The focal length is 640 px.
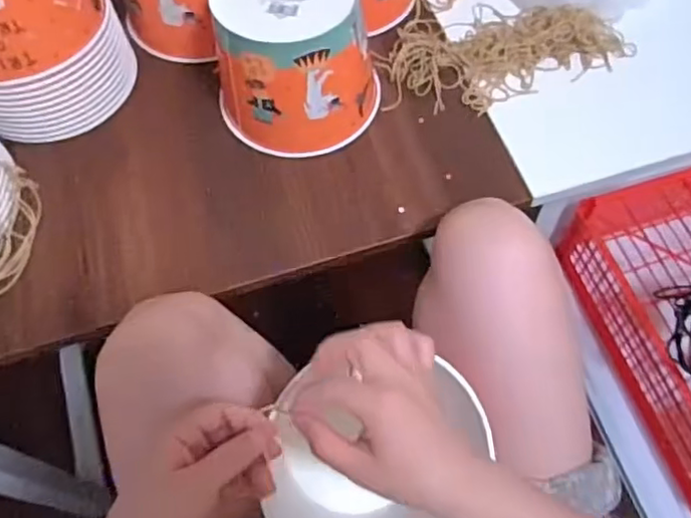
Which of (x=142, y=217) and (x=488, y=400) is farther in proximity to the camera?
(x=142, y=217)

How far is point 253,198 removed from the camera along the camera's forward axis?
61.5 cm

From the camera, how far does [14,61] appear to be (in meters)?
0.569

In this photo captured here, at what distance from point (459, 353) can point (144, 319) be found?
23.6 centimetres

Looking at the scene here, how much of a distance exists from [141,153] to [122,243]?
9.9 cm

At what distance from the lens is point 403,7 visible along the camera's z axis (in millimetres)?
706

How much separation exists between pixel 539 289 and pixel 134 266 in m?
0.348

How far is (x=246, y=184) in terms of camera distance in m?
0.621

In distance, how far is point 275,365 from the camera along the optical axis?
0.562 m

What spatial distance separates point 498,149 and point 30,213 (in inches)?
17.60

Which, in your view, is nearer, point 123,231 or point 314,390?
point 314,390

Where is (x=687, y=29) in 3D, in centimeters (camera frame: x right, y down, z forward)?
(43.0, -28.8, 75.5)

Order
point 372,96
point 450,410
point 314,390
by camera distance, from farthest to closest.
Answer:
point 372,96
point 450,410
point 314,390

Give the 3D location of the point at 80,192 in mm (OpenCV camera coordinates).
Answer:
(-248, -65, 621)

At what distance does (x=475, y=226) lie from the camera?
50.0 centimetres

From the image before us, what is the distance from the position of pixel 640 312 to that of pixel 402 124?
0.456 metres

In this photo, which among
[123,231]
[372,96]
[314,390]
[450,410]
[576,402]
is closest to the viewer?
[314,390]

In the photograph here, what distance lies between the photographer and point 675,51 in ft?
2.531

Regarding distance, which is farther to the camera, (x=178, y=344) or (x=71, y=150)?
(x=71, y=150)

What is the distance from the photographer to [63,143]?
2.135 ft

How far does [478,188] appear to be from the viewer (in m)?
0.603

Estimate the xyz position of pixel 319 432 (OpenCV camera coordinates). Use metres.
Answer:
(-0.014, 0.103, 0.399)

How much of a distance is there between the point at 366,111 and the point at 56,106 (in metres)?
0.306
